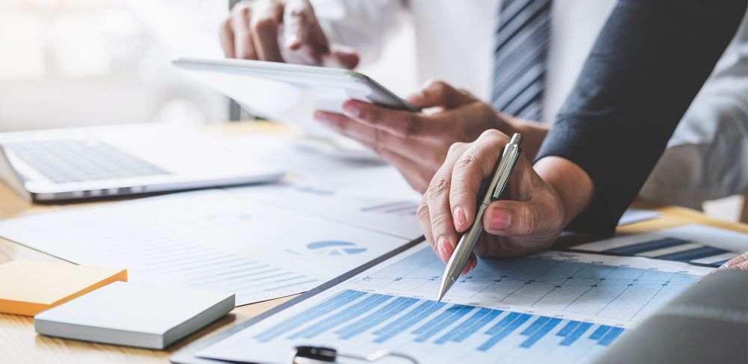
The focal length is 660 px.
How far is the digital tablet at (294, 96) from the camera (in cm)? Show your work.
Endpoints: (172, 61), (417, 111)
True size ≈ 27.5 cm
Size in pixels = √((417 − 172)² + (111 − 61)²) = 250 px
Depth = focal length × true size / size in pixels = 660 × 27.5 / 250 = 72.6 cm
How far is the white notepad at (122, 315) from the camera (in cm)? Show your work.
Endpoints: (34, 328), (235, 297)
True size ≈ 12.5 cm
Size in pixels = √((235 − 34)² + (328 − 297)²) = 203 px
Depth = focal length × true size / size in pixels = 660 × 12.5 / 203 = 40.6 cm
